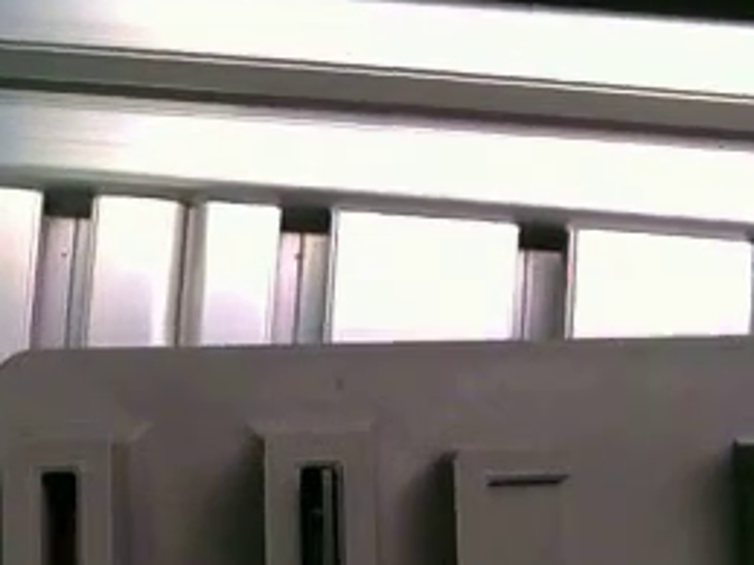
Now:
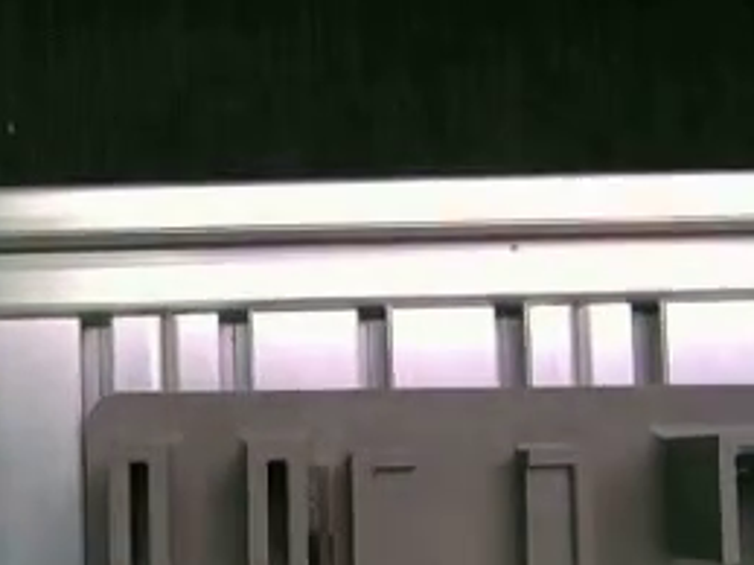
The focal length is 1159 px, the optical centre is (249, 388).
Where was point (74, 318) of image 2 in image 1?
[34, 191]
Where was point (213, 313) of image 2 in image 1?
[272, 205]
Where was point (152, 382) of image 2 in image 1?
[152, 313]
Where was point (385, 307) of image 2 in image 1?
[566, 226]
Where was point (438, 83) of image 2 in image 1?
hidden
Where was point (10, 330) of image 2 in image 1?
out of view
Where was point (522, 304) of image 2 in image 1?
out of view
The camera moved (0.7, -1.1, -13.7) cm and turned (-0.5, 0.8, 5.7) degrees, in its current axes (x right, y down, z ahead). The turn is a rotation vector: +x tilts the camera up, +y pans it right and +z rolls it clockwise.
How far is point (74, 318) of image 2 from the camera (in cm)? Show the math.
In image 1: (34, 191)
Lens distortion: small
Corrected for the turn = (34, 191) rotated by (0.5, -0.8, -5.7) degrees = (-2, 203)
Shift in y = 203 − 318 = -115 px
Pixels from centre = 203 − 388 = -185 px
Depth = (focal length × move down − pixels from centre × move ahead) / shift = (1159 × (-1.1) − (-185) × (-13.7)) / (-115) = (-1274.9 − 2534.5) / (-115) = -3809.4 / (-115) = 33.1 cm
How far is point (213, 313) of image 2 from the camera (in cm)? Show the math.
In image 1: (272, 205)
Lens distortion: small
Corrected for the turn = (272, 205) rotated by (0.5, -0.8, -5.7) degrees = (237, 194)
Shift in y = 194 − 313 = -119 px
Pixels from centre = 194 − 388 = -194 px
Depth = (focal length × move down − pixels from centre × move ahead) / shift = (1159 × (-1.1) − (-194) × (-13.7)) / (-119) = (-1274.9 − 2657.8) / (-119) = -3932.7 / (-119) = 33.0 cm
